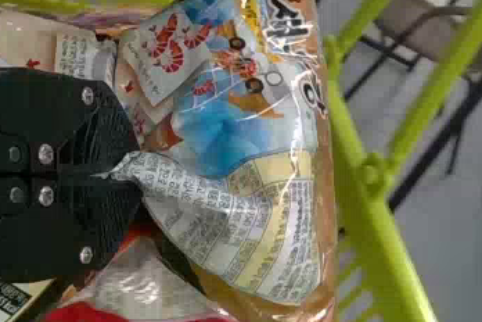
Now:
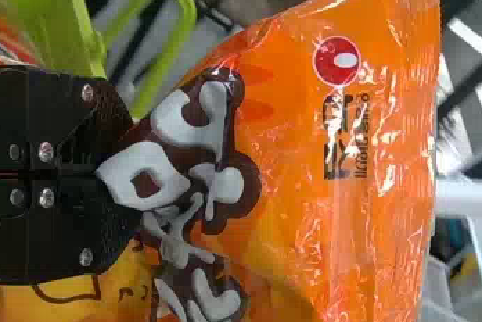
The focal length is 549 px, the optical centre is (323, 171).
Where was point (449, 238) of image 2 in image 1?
out of view
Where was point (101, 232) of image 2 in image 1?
on the gripper
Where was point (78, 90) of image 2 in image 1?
on the gripper
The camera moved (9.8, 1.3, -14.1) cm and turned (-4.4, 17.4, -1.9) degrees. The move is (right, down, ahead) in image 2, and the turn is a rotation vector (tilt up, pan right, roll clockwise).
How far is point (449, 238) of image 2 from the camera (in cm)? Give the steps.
In image 1: out of view, so can't triangulate
Depth by eye ≈ 242.3 cm
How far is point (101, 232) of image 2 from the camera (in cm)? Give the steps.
In image 1: it moves with the camera, so can't triangulate
Depth by eye ≈ 13.7 cm
